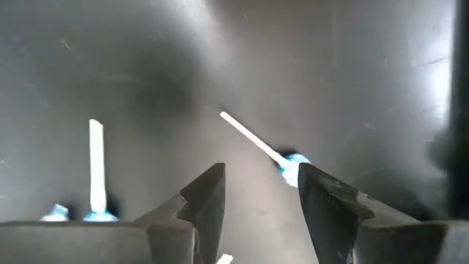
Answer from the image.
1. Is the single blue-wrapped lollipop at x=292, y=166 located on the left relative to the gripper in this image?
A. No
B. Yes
A. No
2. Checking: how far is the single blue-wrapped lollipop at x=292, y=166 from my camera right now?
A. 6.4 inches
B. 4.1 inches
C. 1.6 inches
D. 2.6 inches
A. 6.4 inches
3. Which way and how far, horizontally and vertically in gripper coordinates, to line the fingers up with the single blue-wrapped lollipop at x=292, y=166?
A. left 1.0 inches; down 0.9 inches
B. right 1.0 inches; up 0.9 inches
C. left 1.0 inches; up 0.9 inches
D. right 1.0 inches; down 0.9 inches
D. right 1.0 inches; down 0.9 inches
